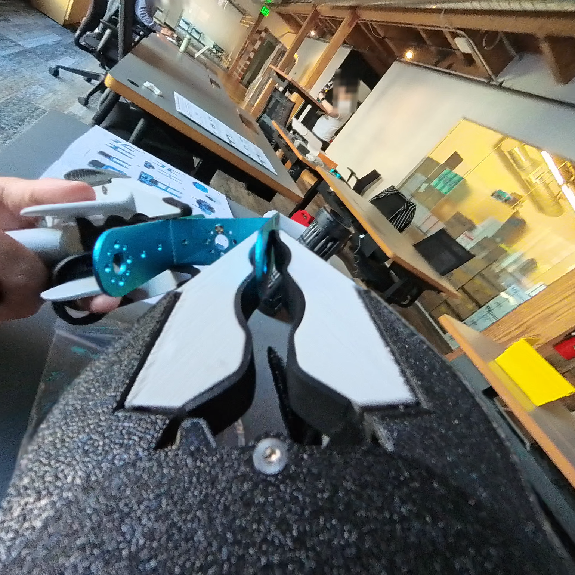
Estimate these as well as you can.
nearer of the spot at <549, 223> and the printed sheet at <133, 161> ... the printed sheet at <133, 161>
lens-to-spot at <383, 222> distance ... 2.4 meters
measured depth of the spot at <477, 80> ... 4.7 meters
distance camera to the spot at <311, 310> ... 0.1 meters
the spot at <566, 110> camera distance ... 3.7 meters
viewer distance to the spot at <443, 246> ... 2.5 meters
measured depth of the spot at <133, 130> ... 1.3 meters
